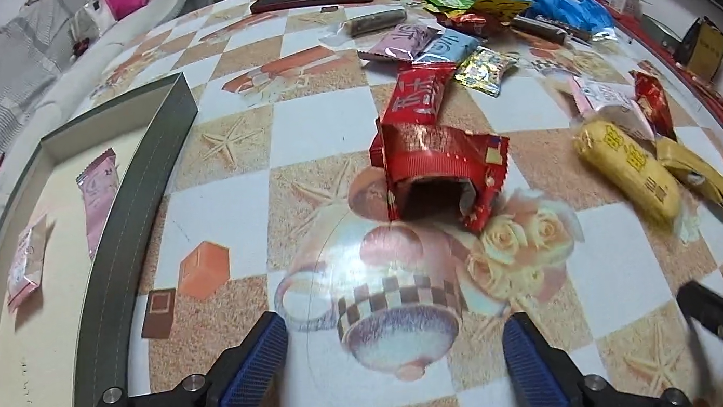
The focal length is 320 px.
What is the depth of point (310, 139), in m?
0.171
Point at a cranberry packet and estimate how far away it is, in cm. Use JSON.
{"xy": [406, 40], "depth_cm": 20.7}
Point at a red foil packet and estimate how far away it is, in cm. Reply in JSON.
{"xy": [415, 151], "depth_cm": 12.9}
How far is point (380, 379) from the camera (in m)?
0.107
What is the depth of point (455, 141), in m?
0.132
